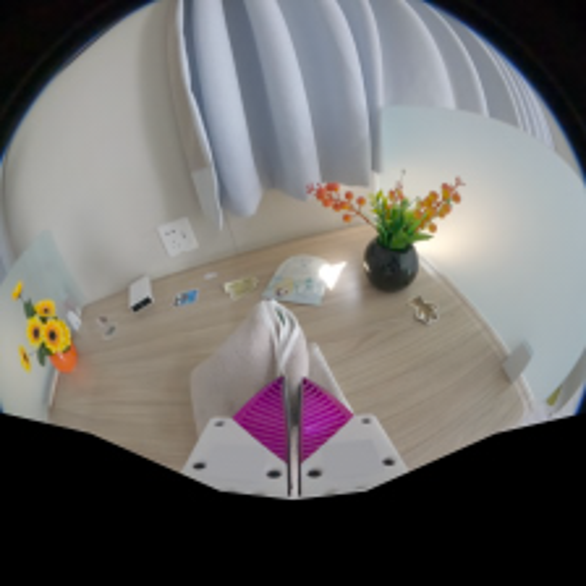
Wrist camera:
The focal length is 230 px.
What is the distance between the camera and the spot at (192, 163) (mm)? Leave out the unit.
=> 338
If you measured from the camera, would the spot at (338, 158) or the spot at (160, 461) be closer?
=> spot at (160, 461)
Give the depth of the spot at (320, 435) relative to the camera. Use mm. Leave out the unit.
=> 87
